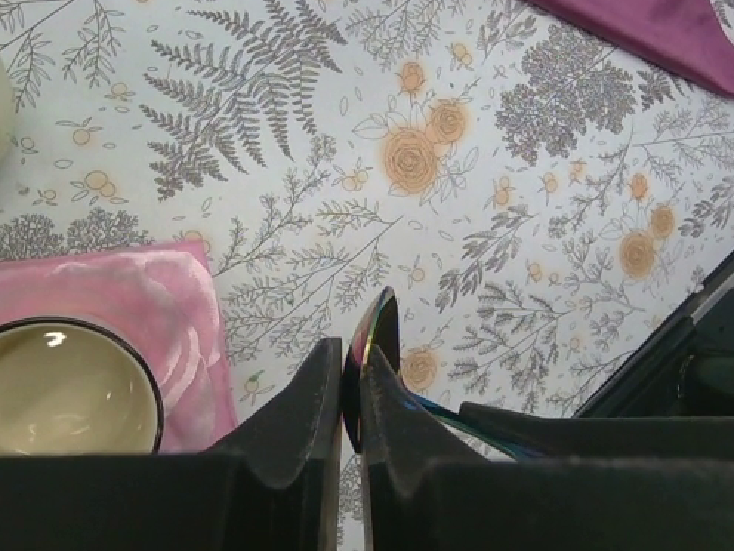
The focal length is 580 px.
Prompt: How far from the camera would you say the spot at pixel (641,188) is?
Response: About 484 mm.

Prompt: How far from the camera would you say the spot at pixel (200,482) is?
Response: About 38 mm.

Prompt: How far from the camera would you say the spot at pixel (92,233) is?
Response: About 312 mm.

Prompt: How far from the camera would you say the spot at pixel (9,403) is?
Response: About 286 mm.

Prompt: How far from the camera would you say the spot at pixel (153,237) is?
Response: About 325 mm.

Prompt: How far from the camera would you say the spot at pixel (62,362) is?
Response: About 293 mm.

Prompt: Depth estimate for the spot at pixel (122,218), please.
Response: The depth is 319 mm.

